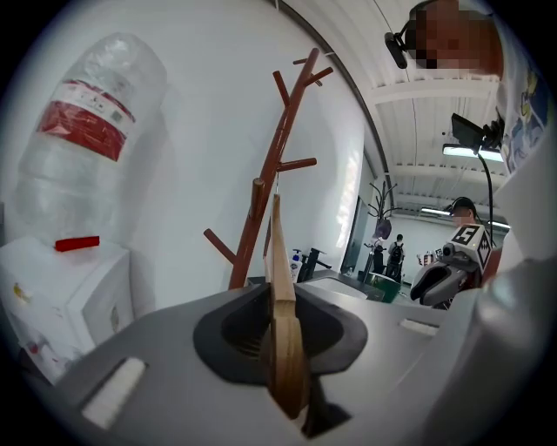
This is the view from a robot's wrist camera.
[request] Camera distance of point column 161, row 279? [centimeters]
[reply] Maybe 33.7 cm.
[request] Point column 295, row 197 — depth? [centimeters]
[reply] Approximately 67.5 cm.
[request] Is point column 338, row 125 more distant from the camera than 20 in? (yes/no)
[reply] yes
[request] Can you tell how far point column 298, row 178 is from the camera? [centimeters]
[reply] Its depth is about 67.0 cm.
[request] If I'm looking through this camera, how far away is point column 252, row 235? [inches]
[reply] That's 10.1 in.
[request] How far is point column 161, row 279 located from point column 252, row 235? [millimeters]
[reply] Close to 392 mm.
